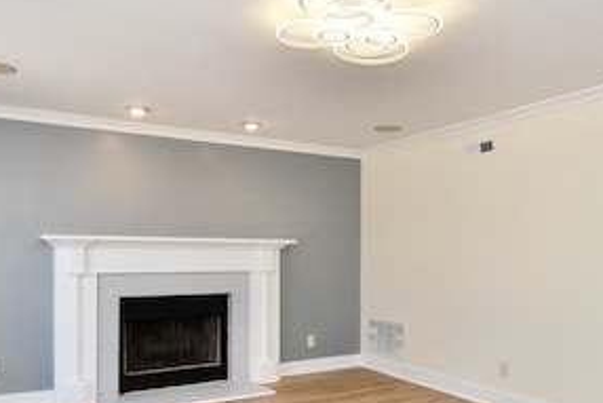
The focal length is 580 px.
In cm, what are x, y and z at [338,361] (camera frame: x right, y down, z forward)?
(41, 173, 604)

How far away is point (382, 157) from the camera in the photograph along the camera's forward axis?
20.0 feet

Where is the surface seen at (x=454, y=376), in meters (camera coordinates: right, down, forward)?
(1.38, 1.58, 4.97)

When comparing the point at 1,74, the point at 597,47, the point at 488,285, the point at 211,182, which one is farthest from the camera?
the point at 211,182

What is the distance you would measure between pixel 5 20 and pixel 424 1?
203 cm

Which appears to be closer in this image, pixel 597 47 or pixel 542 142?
pixel 597 47

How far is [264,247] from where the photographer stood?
555 centimetres

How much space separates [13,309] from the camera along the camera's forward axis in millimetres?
4669

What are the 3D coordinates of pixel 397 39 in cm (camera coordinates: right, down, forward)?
(46, -74, 278)

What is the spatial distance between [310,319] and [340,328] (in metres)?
0.38

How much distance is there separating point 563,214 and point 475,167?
3.27ft

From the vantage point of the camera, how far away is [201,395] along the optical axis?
490 centimetres

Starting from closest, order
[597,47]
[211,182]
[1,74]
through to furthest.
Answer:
[597,47] < [1,74] < [211,182]

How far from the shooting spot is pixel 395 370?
18.6 feet

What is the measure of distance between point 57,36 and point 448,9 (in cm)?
201

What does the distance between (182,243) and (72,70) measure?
186cm

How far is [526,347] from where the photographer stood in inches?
169

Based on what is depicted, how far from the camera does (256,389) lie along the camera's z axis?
16.8 ft

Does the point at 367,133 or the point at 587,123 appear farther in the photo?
the point at 367,133

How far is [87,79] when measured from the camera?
3983 millimetres

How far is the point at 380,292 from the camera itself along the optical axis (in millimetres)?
6009

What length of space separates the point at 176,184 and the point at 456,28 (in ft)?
10.4
